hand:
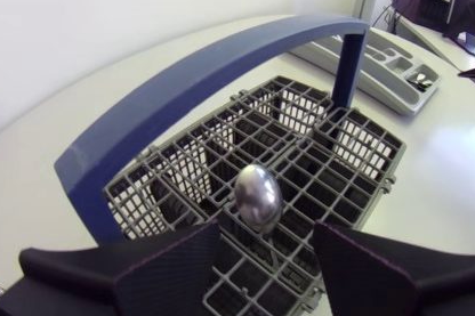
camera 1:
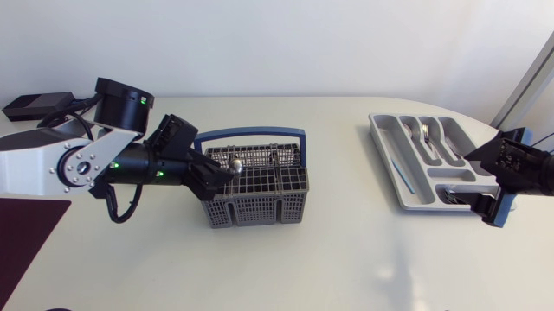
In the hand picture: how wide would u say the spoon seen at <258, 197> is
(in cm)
The spoon seen at <258, 197> measures 2.3 centimeters across.
